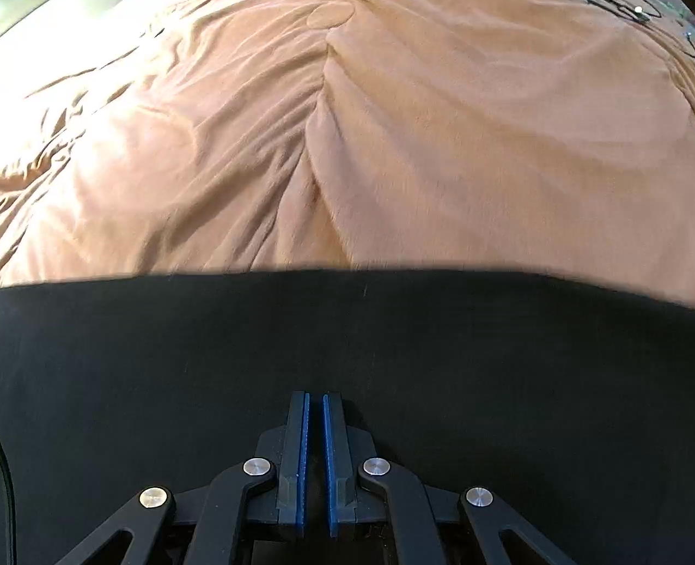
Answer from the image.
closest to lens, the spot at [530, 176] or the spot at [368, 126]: the spot at [530, 176]
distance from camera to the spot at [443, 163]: 17.5 cm
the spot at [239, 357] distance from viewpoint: 15.2 cm
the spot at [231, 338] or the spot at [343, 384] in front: the spot at [343, 384]
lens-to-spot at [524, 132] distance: 17.1 cm
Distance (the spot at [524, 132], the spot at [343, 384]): 17.6 cm
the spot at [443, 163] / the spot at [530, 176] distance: 5.0 cm
